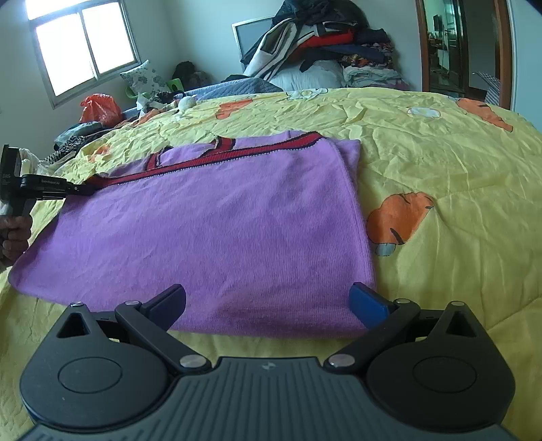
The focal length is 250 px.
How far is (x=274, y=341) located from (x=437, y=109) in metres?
0.479

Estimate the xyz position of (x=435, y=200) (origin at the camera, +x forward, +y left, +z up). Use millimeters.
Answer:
(189, -149, 23)

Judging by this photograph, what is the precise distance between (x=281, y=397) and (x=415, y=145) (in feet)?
1.056

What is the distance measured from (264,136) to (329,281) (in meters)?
0.276

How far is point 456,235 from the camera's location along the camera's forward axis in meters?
0.156

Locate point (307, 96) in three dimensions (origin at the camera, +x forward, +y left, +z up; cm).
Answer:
(53.2, -9.1, 30.4)

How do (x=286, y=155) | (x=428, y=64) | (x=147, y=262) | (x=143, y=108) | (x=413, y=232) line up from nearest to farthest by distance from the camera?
(x=413, y=232) → (x=147, y=262) → (x=286, y=155) → (x=143, y=108) → (x=428, y=64)

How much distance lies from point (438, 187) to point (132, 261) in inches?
11.97

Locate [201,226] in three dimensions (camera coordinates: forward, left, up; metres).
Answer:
(0.228, 0.061, 0.001)

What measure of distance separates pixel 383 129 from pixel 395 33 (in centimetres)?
204.3

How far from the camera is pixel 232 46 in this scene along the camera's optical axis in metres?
2.196

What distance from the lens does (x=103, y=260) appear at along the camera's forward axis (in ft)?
0.751

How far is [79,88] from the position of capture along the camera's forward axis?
5.280 feet

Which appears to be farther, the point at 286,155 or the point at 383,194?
the point at 286,155

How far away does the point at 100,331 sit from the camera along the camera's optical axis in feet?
0.206

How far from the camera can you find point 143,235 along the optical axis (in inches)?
9.46

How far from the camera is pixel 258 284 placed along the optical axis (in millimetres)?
170

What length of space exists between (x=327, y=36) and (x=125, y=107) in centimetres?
192.3

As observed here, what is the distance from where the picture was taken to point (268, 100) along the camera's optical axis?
1.823 ft

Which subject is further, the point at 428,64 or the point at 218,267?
the point at 428,64

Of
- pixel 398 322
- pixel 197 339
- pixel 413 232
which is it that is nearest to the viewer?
pixel 398 322

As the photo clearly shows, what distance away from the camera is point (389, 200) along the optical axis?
8.11 inches

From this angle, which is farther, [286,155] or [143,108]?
[143,108]
